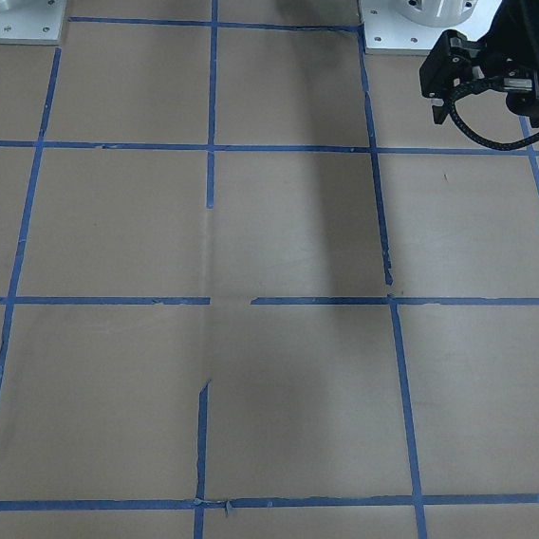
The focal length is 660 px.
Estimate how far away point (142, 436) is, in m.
0.768
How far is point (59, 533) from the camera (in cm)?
71.4
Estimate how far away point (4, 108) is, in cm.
98.8
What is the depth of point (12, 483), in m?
0.736
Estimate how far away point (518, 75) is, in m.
0.533
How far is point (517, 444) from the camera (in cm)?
78.0
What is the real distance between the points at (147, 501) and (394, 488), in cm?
27.8
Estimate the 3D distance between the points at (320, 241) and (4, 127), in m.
0.494
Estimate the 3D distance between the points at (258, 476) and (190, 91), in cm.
56.2
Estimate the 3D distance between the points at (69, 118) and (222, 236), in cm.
30.2
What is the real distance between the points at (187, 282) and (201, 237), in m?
0.067
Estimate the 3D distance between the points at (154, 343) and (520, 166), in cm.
58.8
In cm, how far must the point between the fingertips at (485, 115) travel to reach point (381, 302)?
32.7
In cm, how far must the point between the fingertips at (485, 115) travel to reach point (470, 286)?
32.9
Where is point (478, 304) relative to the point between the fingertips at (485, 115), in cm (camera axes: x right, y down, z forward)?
7.5, 21.5, 24.8
